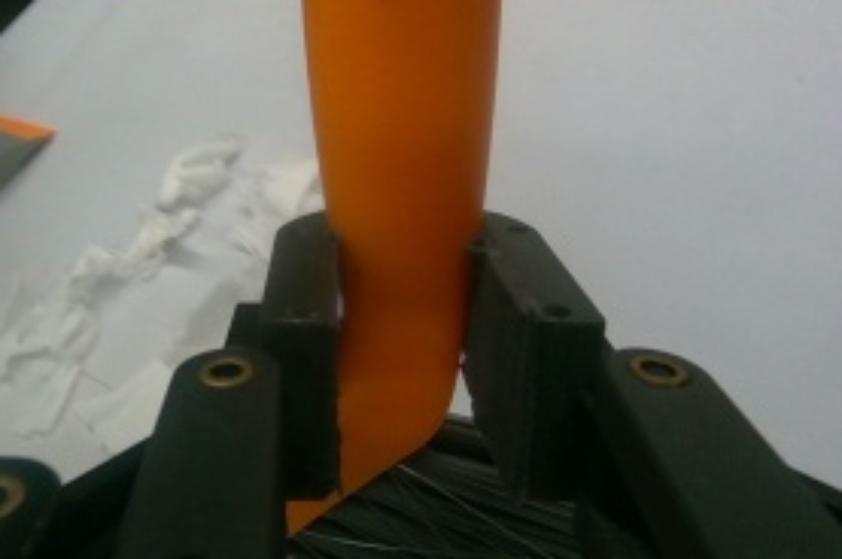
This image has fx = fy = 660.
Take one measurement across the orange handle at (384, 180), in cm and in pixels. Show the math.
Physical size ≈ 2.2 cm
Edge pixels: (323, 180), (484, 180)
Size in the image = 484 − 323 = 161 px
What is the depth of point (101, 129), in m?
0.449
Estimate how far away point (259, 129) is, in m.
0.375
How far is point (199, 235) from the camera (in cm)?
33.9
